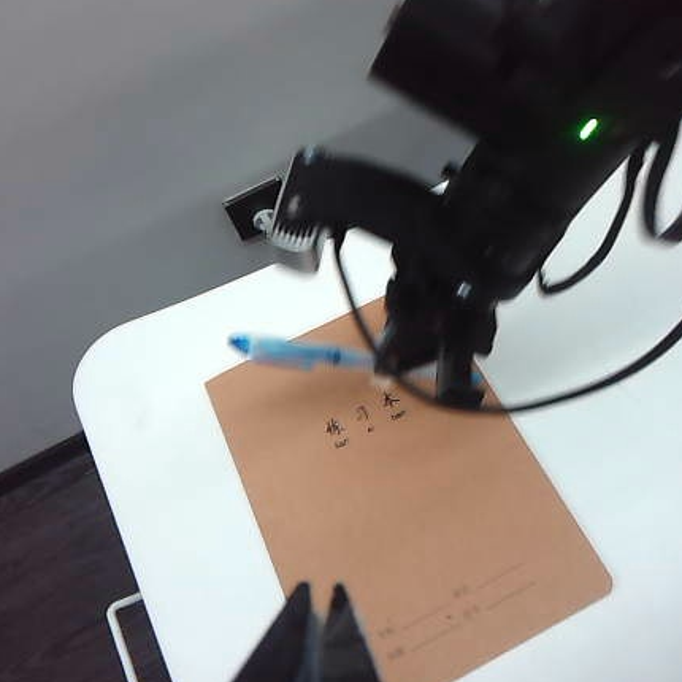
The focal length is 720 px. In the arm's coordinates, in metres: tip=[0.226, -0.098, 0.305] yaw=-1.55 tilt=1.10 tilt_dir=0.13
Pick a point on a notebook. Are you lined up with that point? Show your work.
Notebook: pixel (406, 497)
Where the gripper would land if lowered vertically: below the image
Offset right in the image ≈ -0.049 m
Offset up in the image ≈ 0.140 m
Image right, in the arm's axes = (cos(yaw), sin(yaw)) = (cos(-1.55), sin(-1.55)) = (0.021, -1.000)
Image up, in the arm's axes = (-sin(yaw), cos(yaw)) = (1.000, 0.021)
Move = offset right * image right + offset up * image up = -0.049 * (0.021, -1.000) + 0.140 * (1.000, 0.021) = (0.139, 0.052) m
New position = tip + move = (0.226, -0.098) + (0.139, 0.052) = (0.365, -0.046) m
Distance to move = sqrt(0.139^2 + 0.052^2) = 0.148 m
Lined up (within 0.02 m)? 0.148 >= 0.02, so no
